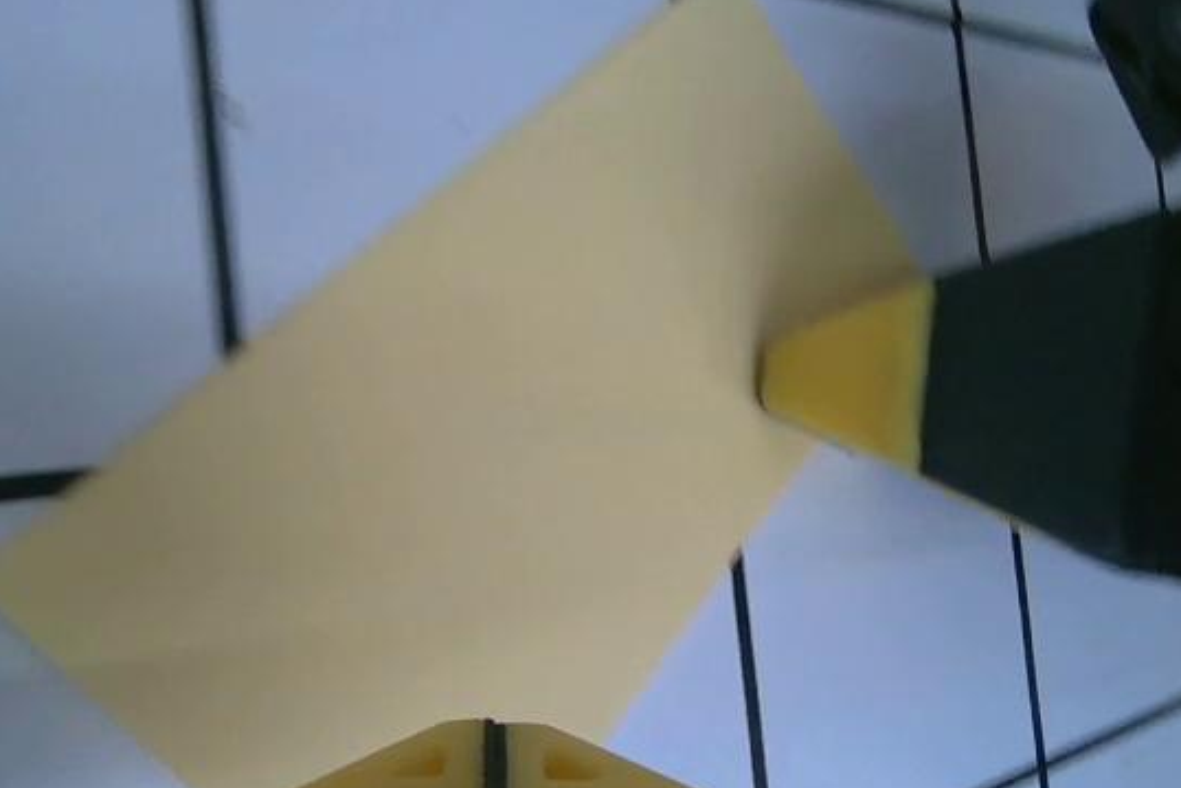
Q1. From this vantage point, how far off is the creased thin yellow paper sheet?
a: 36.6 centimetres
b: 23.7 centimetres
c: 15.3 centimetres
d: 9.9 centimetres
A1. c: 15.3 centimetres

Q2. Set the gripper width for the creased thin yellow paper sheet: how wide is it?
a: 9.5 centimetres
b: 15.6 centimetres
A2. a: 9.5 centimetres

